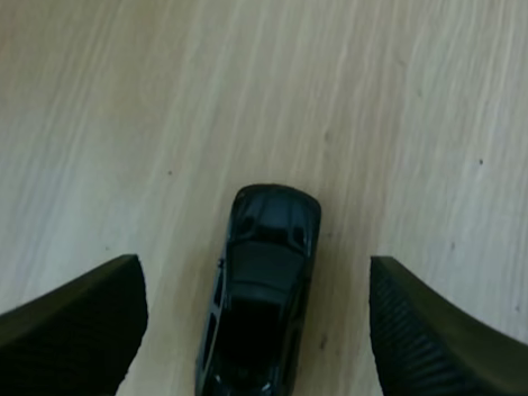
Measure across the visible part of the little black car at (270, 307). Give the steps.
Actual size ≈ 2.6 cm
Endpoints: (211, 297), (304, 313)
Size in the image = √((304 − 211)² + (313 − 297)²) = 94 px
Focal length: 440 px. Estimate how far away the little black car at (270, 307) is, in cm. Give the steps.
Distance from the camera = focal length × actual size / size in the image = 440 × 2.6 / 94 = 12.2 cm
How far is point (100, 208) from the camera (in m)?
0.144
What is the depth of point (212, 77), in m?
0.152
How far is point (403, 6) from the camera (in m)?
0.158
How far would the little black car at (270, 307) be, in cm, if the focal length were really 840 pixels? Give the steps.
Distance from the camera = focal length × actual size / size in the image = 840 × 2.6 / 94 = 23.2 cm
